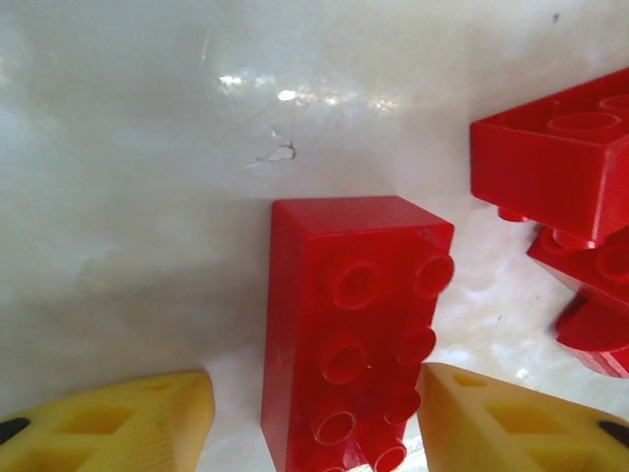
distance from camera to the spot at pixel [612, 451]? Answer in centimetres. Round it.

6

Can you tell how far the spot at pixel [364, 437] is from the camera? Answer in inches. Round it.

3

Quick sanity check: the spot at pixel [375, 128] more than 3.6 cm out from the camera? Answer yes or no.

yes

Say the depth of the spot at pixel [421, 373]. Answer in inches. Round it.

3

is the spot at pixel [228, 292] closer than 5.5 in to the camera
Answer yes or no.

yes

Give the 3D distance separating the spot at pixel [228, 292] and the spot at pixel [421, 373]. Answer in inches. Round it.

2

